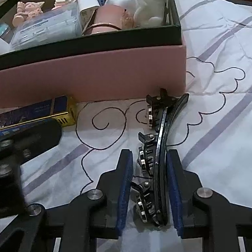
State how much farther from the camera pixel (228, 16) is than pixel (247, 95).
Approx. 6.2 cm.
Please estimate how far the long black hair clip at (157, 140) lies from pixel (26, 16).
Approx. 25.3 cm.
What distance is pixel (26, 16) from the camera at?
Approx. 23.1 cm.
